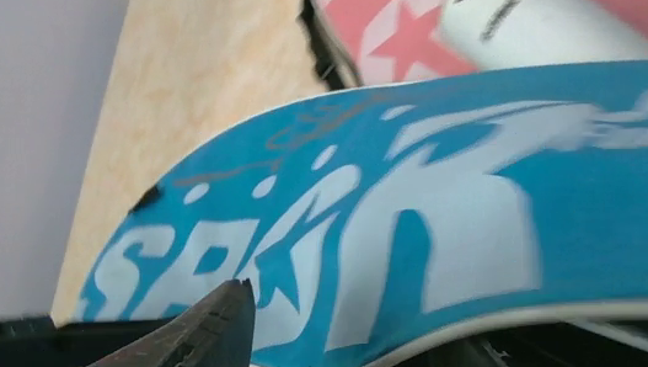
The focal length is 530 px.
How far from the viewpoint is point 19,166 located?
78.1cm

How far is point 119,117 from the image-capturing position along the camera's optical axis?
0.75 meters

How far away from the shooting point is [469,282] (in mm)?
120

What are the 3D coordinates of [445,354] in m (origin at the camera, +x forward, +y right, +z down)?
(0.115, 0.027, 0.038)

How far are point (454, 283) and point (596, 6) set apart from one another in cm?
20.6

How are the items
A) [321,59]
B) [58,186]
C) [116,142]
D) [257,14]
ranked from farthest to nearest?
1. [58,186]
2. [116,142]
3. [257,14]
4. [321,59]

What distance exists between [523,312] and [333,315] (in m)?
0.06

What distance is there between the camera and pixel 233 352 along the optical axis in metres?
0.12

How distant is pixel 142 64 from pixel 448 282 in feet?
2.30

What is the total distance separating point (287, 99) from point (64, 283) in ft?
1.51

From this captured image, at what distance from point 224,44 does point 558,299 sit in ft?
1.84

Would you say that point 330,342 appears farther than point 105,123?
No

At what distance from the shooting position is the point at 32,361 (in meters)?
0.20

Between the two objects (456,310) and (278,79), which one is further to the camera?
(278,79)

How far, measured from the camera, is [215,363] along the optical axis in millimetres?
106

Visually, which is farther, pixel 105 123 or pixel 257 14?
pixel 105 123

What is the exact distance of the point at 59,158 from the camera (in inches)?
32.26

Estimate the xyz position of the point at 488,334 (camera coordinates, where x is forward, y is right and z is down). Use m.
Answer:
(0.099, 0.032, 0.029)

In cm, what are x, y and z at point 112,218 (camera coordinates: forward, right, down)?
(69.3, -27.0, 4.6)

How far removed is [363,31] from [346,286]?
0.31 metres

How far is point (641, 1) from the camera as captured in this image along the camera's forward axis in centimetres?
29.3

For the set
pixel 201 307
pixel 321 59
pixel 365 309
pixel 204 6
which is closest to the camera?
pixel 201 307

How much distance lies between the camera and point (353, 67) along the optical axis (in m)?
0.44
